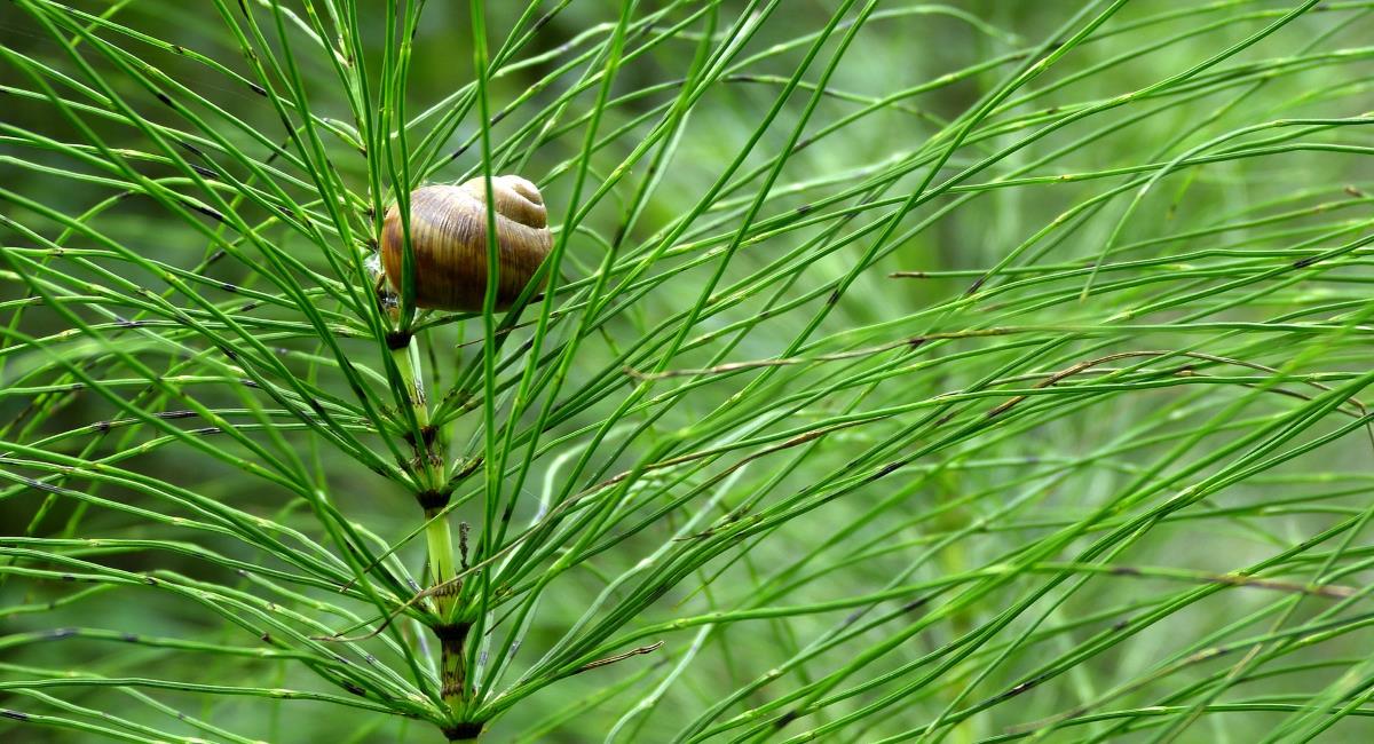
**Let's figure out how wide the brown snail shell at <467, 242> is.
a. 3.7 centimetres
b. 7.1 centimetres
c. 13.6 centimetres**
a

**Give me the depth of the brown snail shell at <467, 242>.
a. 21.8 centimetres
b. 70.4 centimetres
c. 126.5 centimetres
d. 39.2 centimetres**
d

